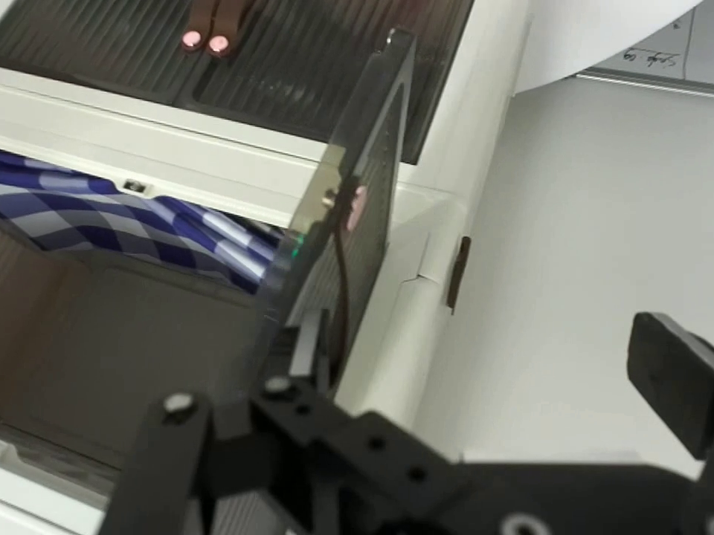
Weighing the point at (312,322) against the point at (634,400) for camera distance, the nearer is the point at (312,322).
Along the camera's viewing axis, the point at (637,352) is 6.1 inches out.
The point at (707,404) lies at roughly 4.9 inches from the camera.
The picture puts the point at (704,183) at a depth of 27.3 inches.
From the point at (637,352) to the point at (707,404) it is 1.2 inches.
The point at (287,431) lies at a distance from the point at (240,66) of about 14.6 inches.
